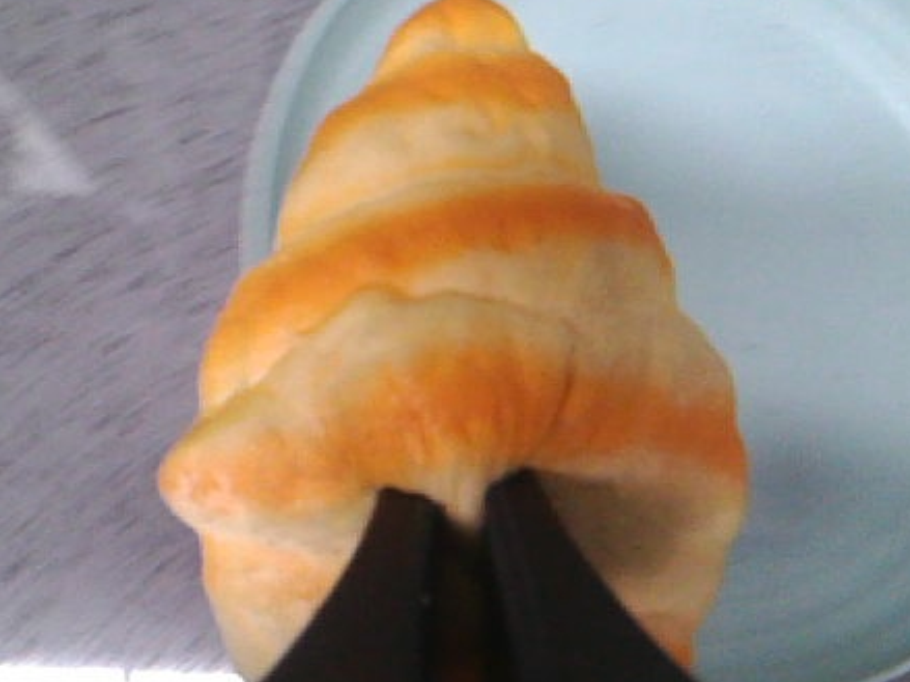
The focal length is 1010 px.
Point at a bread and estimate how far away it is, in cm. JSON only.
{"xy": [461, 316], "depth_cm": 11.6}
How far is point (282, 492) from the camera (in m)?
0.111
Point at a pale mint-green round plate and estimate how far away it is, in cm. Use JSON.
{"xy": [852, 160], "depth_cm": 27.0}
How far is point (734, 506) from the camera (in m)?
0.132
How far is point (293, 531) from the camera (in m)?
0.113
